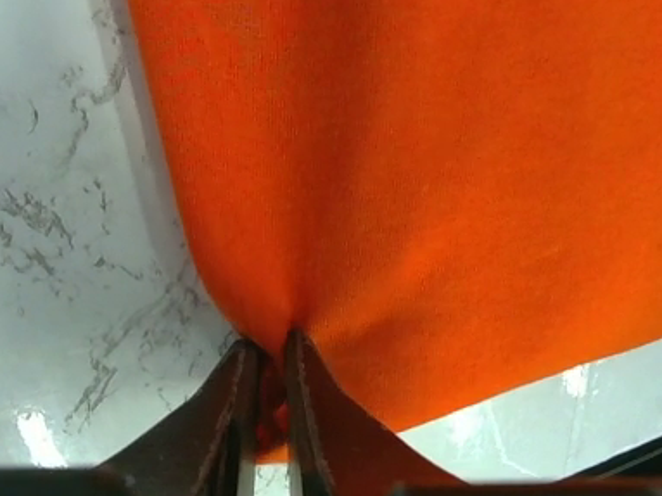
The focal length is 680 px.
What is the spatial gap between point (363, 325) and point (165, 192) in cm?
5.5

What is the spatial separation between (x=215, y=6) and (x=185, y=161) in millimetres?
27

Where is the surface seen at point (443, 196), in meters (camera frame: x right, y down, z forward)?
(0.024, -0.011, 0.147)

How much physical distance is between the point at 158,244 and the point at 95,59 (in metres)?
0.037

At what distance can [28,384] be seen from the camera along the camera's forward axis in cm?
13.1

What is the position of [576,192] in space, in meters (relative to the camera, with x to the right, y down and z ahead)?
(0.057, -0.013, 0.164)

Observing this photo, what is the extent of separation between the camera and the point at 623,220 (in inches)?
6.86

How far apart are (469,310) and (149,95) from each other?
9.1cm

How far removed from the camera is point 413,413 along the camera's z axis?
6.86 inches

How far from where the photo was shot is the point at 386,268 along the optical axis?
14.8 cm

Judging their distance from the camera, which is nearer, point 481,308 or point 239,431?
point 239,431

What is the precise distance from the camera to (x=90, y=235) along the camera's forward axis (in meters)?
0.123

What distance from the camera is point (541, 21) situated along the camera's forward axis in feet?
0.454

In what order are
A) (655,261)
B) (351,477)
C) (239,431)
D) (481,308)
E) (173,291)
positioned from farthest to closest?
(655,261) > (481,308) > (173,291) > (239,431) > (351,477)

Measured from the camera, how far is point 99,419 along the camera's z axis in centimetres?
14.2

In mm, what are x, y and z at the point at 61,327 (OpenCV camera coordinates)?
(-53, 16, 129)

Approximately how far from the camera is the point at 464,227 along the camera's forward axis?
153mm

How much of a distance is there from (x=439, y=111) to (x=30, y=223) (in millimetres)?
81

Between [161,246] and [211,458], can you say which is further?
[161,246]

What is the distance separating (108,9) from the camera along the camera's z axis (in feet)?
0.350

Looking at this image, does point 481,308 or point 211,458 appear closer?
point 211,458

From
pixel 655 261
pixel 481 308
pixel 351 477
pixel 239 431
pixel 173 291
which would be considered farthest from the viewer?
pixel 655 261

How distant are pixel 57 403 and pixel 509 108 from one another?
0.112m
